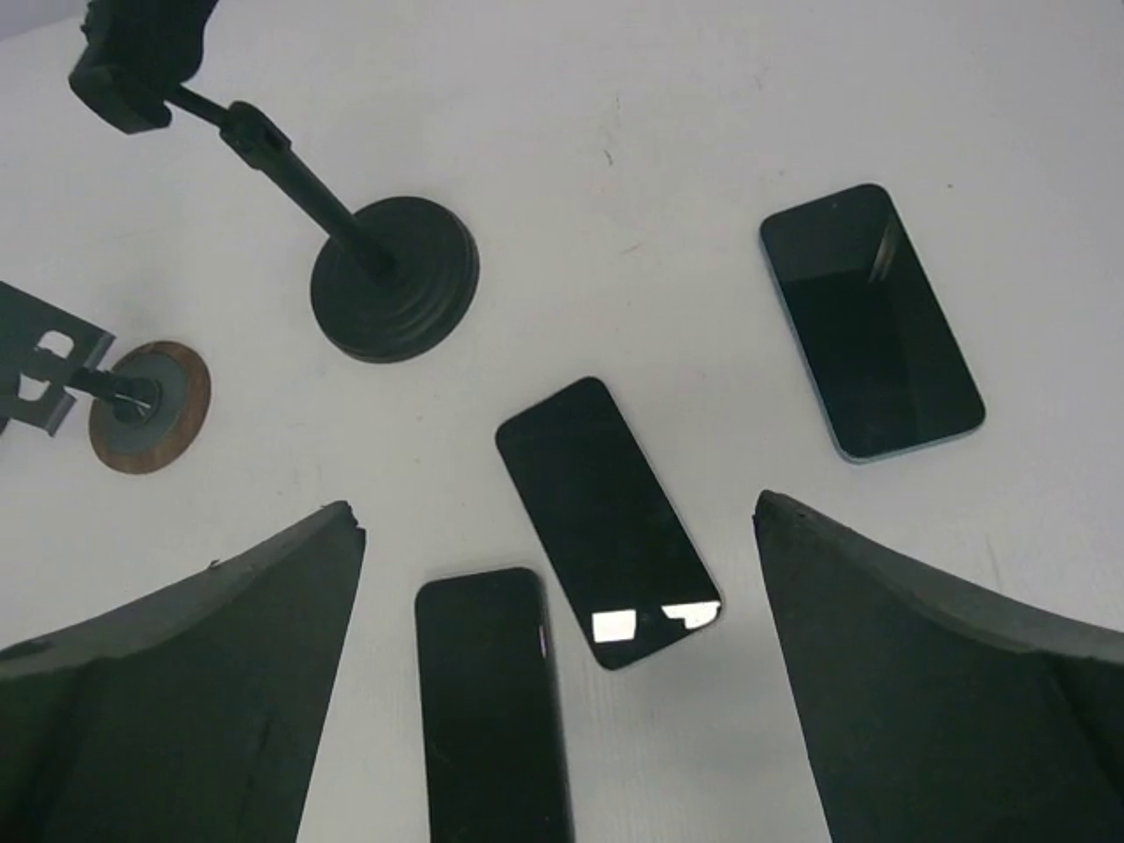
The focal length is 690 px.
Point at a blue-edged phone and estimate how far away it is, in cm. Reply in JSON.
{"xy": [871, 322], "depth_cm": 34.3}
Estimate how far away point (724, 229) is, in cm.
38.8
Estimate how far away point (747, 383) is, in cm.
35.9
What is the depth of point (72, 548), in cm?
44.3
